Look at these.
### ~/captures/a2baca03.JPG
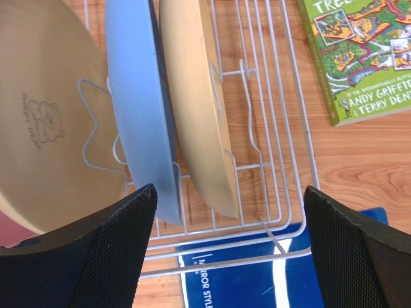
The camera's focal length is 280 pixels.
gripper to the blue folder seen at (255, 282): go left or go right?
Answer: right
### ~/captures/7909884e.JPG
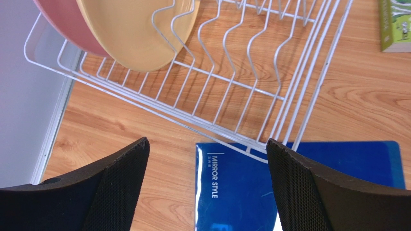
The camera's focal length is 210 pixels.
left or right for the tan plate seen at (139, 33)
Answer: left
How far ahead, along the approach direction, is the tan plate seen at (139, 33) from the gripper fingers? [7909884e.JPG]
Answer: roughly 15.6 centimeters
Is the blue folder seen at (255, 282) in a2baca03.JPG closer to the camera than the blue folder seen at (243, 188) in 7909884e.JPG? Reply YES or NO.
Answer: NO
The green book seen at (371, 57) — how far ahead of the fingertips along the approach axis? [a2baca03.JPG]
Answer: roughly 21.9 centimeters
